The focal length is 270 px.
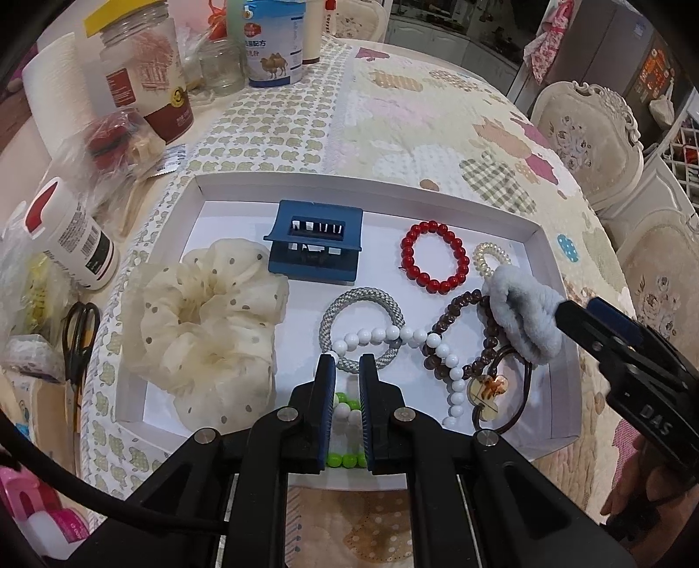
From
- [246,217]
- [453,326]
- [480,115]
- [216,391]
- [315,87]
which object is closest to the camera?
[216,391]

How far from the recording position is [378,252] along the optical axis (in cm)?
21.2

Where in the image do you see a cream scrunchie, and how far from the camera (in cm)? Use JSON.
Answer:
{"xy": [204, 322], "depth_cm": 14.5}

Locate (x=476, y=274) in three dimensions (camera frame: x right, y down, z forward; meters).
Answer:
(0.111, -0.017, 0.215)

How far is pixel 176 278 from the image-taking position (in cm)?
14.5

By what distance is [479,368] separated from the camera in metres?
0.173

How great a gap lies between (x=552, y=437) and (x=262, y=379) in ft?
0.780

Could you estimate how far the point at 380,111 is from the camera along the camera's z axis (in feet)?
1.066

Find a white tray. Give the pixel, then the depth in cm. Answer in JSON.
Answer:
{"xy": [362, 182], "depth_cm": 20.6}

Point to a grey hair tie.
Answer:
[350,296]

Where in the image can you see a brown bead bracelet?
(454,306)

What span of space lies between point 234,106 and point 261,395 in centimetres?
39.8

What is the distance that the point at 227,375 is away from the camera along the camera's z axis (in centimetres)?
13.7

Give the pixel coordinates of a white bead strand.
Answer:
(454, 376)

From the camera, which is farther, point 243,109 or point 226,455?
point 243,109

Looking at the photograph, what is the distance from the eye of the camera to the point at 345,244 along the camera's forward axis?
0.179 meters

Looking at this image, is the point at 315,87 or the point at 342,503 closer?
the point at 342,503

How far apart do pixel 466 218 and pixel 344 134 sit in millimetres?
178

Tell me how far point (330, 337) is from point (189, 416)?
108mm

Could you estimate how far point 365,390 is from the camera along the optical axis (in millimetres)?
97

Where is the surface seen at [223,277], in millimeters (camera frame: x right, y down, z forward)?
(-81, -11, 159)

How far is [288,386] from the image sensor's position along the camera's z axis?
16.2 centimetres

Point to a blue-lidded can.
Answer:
(272, 44)
